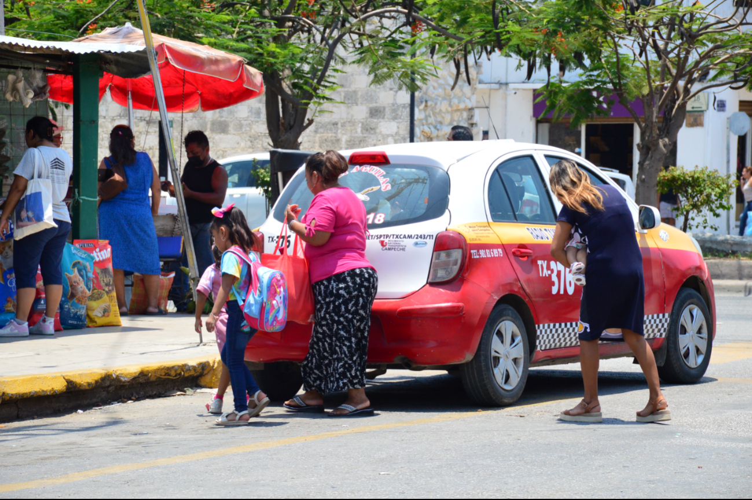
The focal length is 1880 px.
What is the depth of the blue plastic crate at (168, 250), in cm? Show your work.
Edges: (158, 248), (182, 248)
Actual size ≈ 28.2 cm
Size in the image = 182 - 158 = 24 px
Distance = focal length * actual size / size in the image = 1880 * 28.2 / 24 = 2209.0 cm
